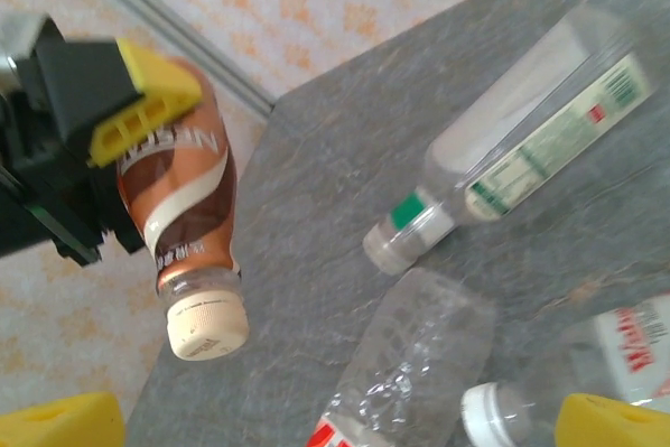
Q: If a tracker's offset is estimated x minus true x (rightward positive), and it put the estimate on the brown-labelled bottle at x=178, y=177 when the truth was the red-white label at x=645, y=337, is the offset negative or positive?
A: negative
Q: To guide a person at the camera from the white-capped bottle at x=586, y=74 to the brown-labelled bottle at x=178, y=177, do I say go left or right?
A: left
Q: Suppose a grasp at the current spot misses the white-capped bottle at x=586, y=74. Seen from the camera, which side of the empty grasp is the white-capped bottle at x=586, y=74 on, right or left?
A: right
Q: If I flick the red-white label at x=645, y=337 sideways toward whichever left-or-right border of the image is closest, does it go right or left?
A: right
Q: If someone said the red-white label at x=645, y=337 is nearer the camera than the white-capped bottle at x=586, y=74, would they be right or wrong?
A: right
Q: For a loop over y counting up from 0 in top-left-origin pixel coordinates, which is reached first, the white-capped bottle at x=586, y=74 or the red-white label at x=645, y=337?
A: the white-capped bottle
